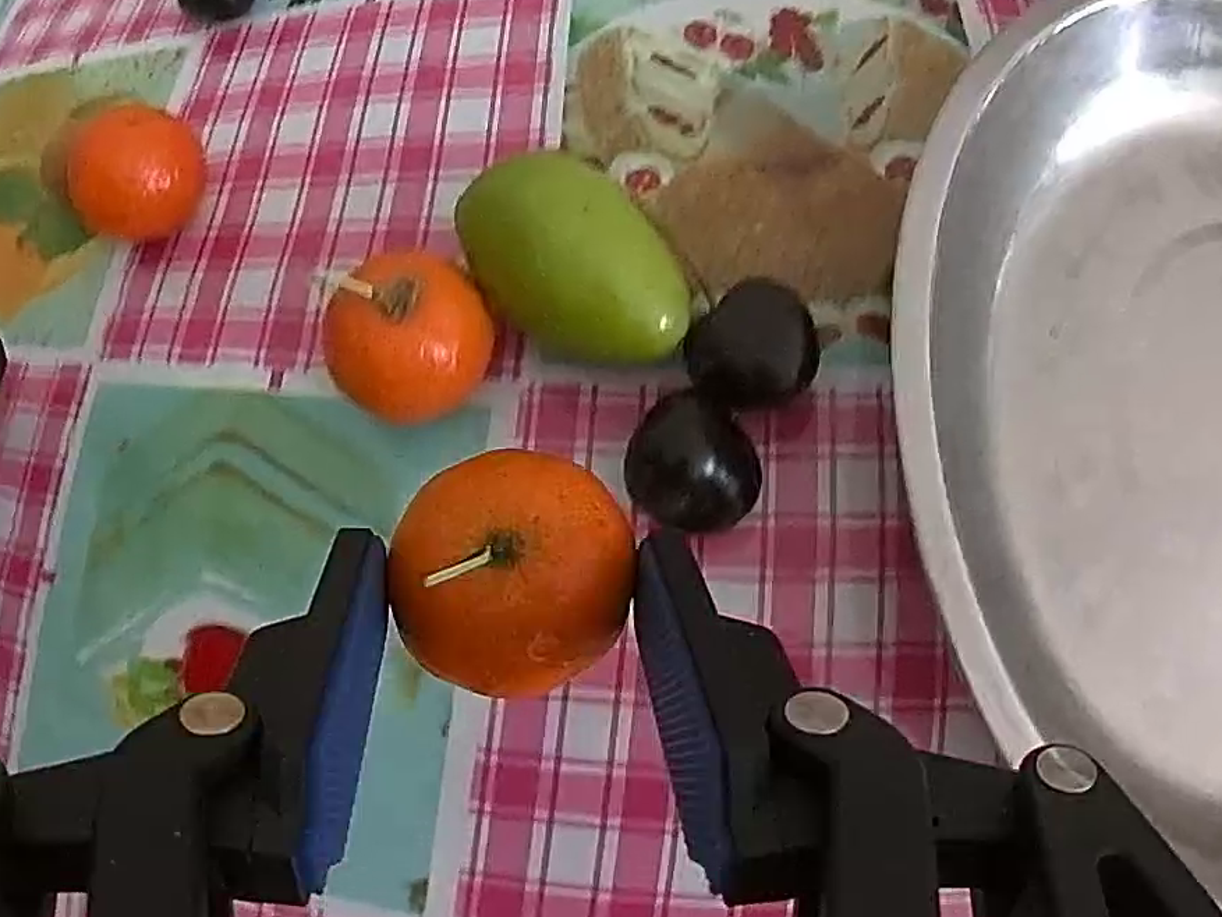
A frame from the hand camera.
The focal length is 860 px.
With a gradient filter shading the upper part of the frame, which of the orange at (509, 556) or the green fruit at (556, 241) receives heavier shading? the green fruit
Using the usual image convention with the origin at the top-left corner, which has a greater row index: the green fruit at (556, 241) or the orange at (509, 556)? the orange
